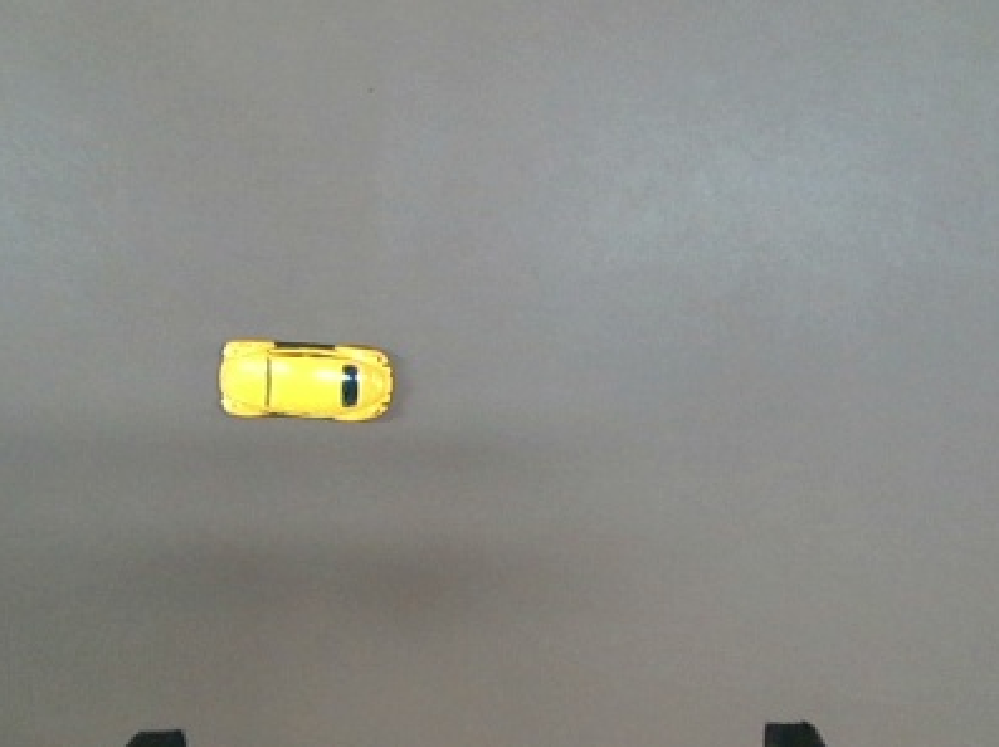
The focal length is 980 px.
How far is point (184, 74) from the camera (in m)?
0.60
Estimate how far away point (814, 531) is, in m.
0.62
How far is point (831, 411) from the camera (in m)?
0.61
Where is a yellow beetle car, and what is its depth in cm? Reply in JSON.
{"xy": [267, 376], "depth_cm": 58.3}
